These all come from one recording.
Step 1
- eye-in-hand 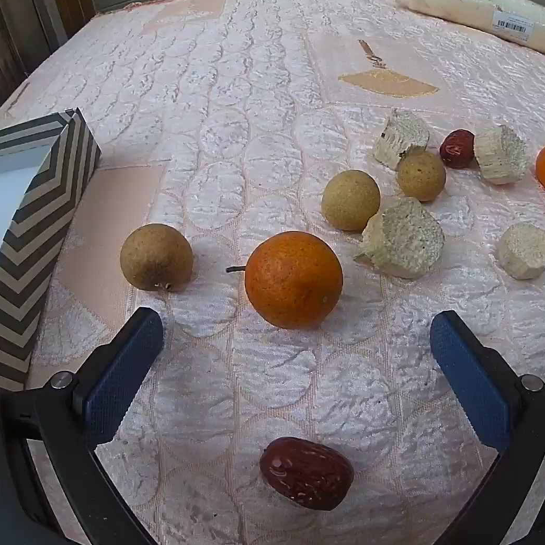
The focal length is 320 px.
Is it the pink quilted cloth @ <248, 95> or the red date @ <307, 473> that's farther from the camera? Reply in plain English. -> My answer is the pink quilted cloth.
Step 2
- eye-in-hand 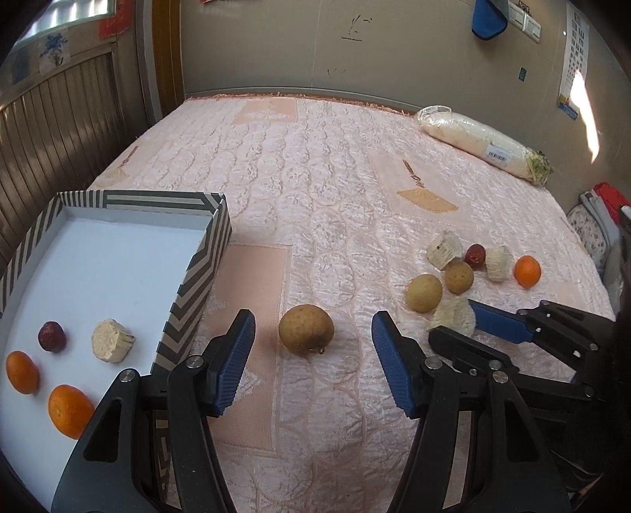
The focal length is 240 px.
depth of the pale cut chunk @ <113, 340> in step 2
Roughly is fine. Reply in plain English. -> Close to 10 centimeters.
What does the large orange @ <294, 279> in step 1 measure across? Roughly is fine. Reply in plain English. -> 3 centimeters, roughly.
